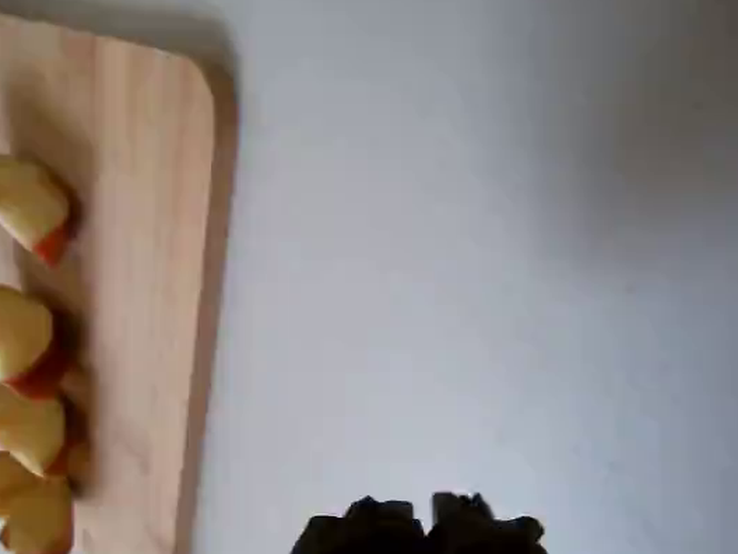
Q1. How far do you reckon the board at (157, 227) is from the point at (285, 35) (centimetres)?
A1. Roughly 7.4 cm

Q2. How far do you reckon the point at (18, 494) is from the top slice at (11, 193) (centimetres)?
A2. Roughly 14.5 cm

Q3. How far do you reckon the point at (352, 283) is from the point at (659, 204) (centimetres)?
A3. Roughly 7.2 cm

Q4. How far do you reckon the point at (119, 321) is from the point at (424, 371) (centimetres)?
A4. Roughly 12.3 cm

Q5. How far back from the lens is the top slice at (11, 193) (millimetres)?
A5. Roughly 168 mm

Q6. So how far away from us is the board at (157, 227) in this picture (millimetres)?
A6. Roughly 161 mm

